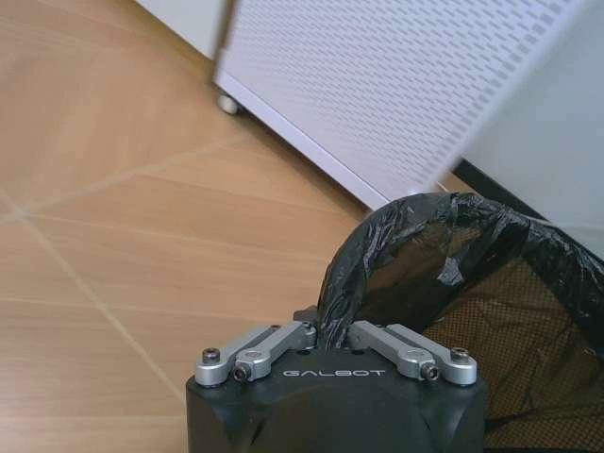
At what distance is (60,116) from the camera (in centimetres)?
71.3

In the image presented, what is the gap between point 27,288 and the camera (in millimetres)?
490

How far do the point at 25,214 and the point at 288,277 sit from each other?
16.57 inches

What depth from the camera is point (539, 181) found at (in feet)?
3.480

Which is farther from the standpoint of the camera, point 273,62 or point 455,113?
point 273,62

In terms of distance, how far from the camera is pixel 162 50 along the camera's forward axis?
1005mm

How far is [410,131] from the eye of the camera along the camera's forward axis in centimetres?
67.9

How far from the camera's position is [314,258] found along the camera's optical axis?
0.722 meters

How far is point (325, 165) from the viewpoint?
813 millimetres

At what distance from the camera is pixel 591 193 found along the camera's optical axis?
100.2cm

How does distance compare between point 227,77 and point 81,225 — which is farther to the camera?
point 227,77

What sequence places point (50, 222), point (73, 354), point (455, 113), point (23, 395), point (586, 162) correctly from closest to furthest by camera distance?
point (23, 395)
point (73, 354)
point (50, 222)
point (455, 113)
point (586, 162)

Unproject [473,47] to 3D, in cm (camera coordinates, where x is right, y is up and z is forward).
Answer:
(26.2, 28.2, 56.8)

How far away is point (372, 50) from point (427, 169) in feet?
0.772

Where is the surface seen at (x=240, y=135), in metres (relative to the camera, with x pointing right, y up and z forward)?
(-0.150, 0.228, 0.889)

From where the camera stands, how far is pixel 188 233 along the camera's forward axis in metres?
0.648

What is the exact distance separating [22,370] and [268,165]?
583 millimetres

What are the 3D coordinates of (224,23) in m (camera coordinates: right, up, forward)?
(-0.180, 0.474, 0.843)

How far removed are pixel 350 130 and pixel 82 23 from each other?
2.506 feet

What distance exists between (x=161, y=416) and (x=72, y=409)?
0.100 meters

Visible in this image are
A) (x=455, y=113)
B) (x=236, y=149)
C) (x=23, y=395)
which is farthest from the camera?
(x=236, y=149)

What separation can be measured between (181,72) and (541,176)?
1.036 m
